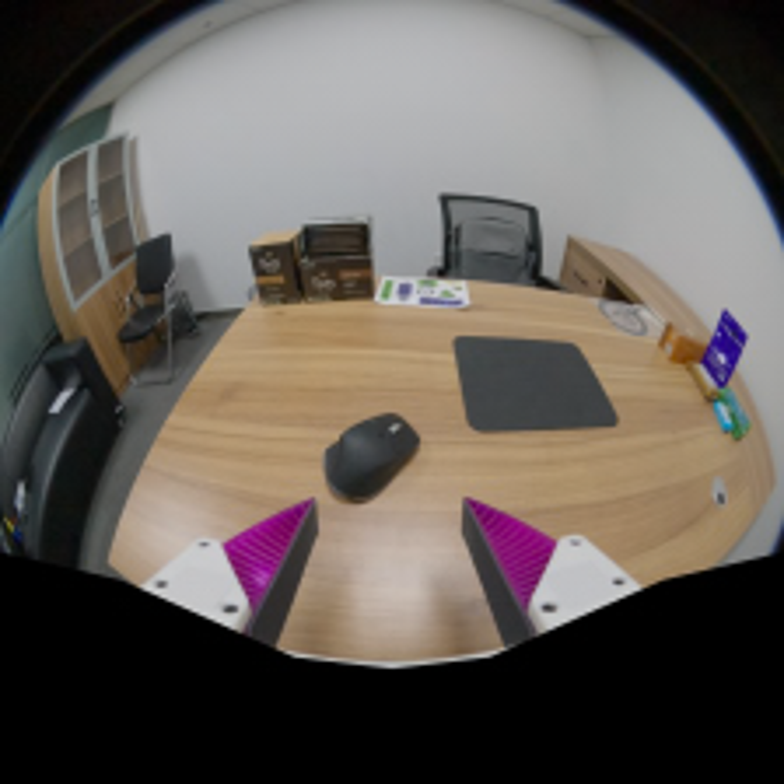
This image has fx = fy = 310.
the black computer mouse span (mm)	105
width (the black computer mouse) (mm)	66
